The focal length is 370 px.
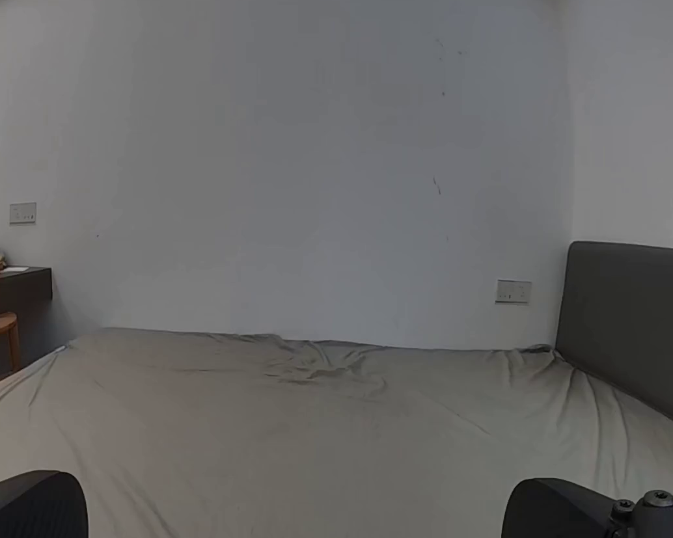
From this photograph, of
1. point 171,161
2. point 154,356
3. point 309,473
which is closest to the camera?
point 309,473

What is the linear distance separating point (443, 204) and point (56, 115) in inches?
67.39

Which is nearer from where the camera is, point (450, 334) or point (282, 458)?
point (282, 458)

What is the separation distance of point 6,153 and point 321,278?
1.606 metres

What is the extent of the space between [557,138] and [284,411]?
1.580m

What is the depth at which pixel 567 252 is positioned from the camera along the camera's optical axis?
1.486 meters

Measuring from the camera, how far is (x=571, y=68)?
1.397 m

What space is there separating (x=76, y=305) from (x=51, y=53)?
1.221 metres

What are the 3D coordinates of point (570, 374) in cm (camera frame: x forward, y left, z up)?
(119.2, -89.1, -37.7)

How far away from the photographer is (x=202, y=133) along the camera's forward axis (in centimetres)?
131.8

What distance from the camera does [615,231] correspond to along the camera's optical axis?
1.202m

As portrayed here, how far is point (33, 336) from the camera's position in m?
1.320

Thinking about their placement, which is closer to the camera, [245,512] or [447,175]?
[245,512]

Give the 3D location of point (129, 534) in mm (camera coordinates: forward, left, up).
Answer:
(377, 285, -376)

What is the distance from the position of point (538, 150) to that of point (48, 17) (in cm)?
239.3

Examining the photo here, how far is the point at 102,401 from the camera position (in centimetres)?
74.8

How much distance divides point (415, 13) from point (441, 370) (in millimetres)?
1445

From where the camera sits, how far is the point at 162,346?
118.9 centimetres

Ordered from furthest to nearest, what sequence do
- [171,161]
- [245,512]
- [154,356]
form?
[171,161]
[154,356]
[245,512]

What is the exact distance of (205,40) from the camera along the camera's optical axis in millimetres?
1280

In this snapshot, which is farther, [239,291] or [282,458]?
[239,291]

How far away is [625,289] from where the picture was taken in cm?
107.3

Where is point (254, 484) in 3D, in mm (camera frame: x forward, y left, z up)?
(554, 134, -371)
